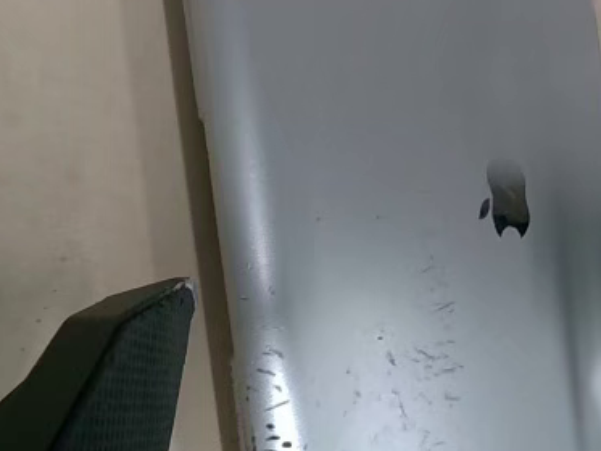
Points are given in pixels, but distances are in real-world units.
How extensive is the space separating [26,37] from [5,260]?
3.9 cm

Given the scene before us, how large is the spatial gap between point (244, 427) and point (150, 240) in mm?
39

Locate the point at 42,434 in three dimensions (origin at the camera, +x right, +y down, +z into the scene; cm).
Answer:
(-2.5, 2.0, 6.2)

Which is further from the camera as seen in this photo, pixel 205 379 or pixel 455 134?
pixel 455 134

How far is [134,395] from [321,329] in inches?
2.43

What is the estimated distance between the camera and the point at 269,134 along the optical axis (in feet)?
0.440

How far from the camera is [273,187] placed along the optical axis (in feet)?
0.434

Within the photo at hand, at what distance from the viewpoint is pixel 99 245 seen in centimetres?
11.5

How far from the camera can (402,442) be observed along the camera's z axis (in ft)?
0.480

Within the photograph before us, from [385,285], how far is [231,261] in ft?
0.138

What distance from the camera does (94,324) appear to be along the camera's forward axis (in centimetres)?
7.9

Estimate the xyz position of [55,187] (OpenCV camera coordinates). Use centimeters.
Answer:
(-4.2, -0.6, 11.2)

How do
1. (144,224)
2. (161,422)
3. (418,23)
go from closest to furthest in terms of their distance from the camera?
(161,422)
(144,224)
(418,23)

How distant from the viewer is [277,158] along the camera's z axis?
5.28 inches

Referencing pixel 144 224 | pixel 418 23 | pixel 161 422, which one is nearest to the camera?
pixel 161 422

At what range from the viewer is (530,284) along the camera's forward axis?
8.09 inches

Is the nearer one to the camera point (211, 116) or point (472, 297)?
point (211, 116)

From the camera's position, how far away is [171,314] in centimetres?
9.4

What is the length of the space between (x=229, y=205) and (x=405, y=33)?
77mm

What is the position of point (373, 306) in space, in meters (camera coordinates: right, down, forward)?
(0.017, 0.019, 0.146)

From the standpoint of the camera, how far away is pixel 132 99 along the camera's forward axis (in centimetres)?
12.4
